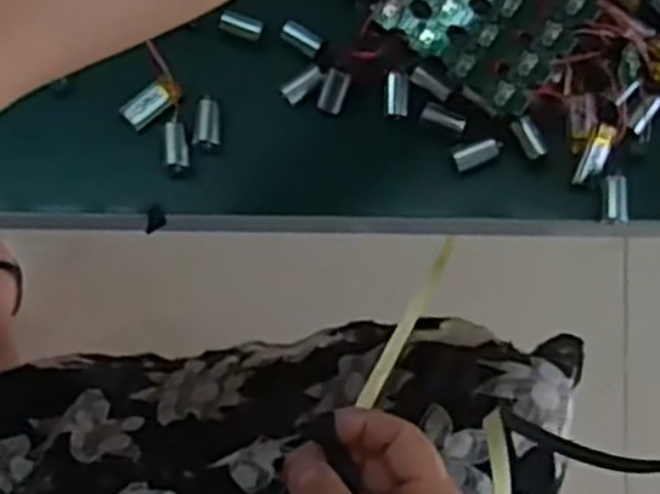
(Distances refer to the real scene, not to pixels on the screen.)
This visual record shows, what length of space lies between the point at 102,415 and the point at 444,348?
27.3 cm

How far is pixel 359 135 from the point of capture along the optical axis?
1.299 feet

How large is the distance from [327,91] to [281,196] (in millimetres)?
48

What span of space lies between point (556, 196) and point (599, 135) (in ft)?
0.099

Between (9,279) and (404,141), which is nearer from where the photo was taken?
(404,141)

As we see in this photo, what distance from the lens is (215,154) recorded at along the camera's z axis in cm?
40.2

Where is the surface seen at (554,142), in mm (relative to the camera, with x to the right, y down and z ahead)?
(93, -43, 379)

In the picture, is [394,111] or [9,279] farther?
[9,279]

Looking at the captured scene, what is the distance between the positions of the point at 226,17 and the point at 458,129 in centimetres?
11.0

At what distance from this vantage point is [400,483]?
389 millimetres

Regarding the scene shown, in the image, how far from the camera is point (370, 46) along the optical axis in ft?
1.271

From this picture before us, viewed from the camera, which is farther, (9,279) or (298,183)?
(9,279)

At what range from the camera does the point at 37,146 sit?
40.4 centimetres

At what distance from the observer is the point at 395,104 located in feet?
1.279

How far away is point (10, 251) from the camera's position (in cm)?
108.6

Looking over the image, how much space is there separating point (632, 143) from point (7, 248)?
33.47 inches

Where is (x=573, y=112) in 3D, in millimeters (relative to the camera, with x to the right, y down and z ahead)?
(102, -56, 384)

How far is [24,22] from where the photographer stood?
226 mm

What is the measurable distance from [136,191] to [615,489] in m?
0.808

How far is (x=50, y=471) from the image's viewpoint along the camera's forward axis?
0.674 metres

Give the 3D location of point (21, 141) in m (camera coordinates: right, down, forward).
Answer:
(-0.126, -0.044, 0.403)
